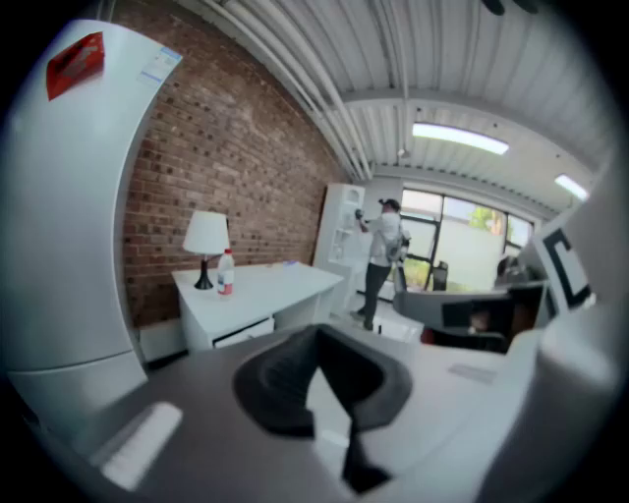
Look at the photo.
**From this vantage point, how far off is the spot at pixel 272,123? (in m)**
1.05

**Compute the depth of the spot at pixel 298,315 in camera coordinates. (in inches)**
48

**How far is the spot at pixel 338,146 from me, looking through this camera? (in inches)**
76

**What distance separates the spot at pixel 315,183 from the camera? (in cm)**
188

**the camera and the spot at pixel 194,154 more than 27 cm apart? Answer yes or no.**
Yes

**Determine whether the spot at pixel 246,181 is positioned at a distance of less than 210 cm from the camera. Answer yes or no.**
Yes

